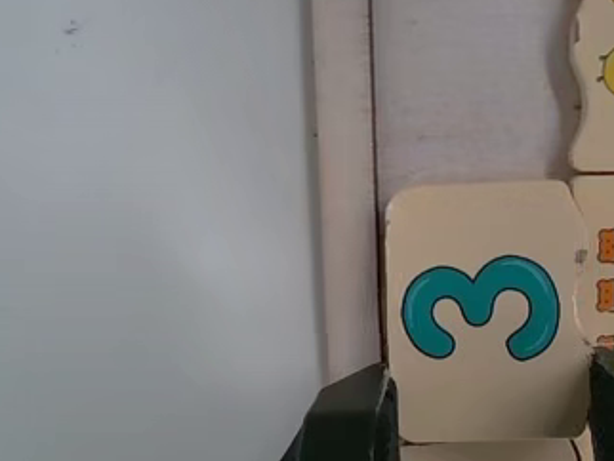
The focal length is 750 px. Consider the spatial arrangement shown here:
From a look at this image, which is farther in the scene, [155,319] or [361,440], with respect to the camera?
[155,319]

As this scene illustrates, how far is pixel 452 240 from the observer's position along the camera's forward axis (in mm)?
103

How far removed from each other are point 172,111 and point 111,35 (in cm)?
1.4

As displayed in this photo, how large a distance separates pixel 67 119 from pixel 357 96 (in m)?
0.04

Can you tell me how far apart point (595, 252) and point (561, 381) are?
19 mm

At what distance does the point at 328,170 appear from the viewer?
0.362ft

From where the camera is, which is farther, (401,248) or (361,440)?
(401,248)

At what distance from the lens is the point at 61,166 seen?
0.398 feet

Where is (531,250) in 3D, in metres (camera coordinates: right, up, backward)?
(0.031, -0.003, -0.100)

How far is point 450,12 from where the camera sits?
0.344 ft

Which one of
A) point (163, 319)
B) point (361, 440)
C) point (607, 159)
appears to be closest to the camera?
point (361, 440)

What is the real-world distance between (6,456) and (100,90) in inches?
2.46

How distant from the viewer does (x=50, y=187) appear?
4.81 inches

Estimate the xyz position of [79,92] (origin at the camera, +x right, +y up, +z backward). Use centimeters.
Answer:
(-3.3, 2.0, -11.9)

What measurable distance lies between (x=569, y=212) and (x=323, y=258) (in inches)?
1.42

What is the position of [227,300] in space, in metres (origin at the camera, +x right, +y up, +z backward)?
(-0.012, -0.011, -0.118)

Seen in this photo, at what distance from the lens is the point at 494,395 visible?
0.326 feet

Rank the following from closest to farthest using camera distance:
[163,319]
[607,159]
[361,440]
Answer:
[361,440], [607,159], [163,319]

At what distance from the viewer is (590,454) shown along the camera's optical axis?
0.11 m

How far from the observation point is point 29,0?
0.12 metres

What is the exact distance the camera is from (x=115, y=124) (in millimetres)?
119

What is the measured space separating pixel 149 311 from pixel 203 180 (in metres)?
0.02
